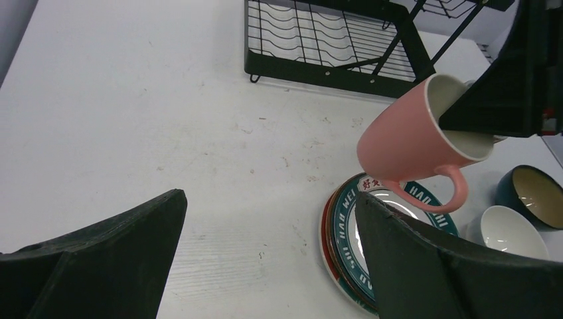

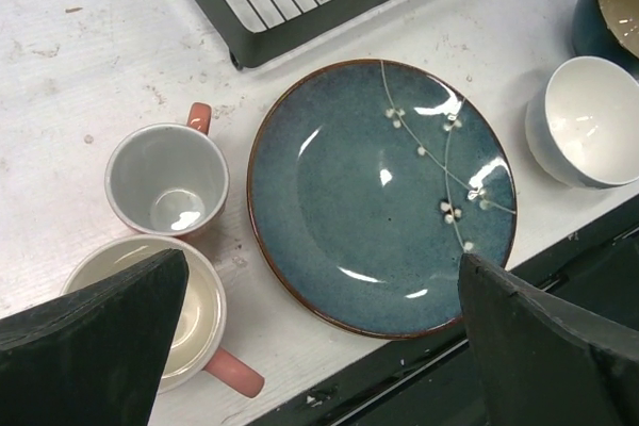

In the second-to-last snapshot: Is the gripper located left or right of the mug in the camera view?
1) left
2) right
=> 1) left
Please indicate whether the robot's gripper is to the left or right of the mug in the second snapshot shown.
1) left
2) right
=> 2) right
